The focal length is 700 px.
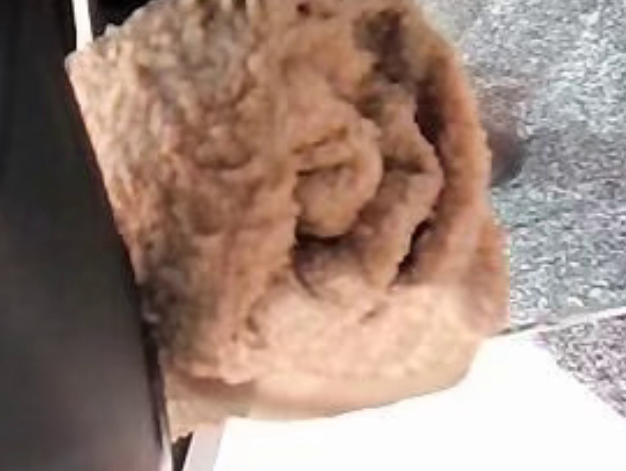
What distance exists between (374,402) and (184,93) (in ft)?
0.177

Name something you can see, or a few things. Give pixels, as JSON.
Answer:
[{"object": "cloth", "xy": [300, 182]}]

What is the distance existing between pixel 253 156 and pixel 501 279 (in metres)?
0.049

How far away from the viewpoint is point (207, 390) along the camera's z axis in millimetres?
89

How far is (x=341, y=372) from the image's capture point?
9.8 centimetres

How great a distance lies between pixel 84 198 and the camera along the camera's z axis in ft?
0.203

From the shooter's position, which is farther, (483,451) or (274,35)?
(483,451)

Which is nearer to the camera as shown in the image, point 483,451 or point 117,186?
point 117,186

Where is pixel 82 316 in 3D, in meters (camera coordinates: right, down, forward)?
(-0.022, 0.008, 0.065)

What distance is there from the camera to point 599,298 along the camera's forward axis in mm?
589

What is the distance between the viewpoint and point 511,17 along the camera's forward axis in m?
0.624

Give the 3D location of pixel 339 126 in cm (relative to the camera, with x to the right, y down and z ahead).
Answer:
(0.3, -1.3, 8.2)

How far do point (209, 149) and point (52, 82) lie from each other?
2.5cm

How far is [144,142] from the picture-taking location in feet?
0.267

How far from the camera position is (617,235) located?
57.2cm

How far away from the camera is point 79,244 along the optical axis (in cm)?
6.2

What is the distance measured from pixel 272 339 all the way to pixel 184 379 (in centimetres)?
1.2
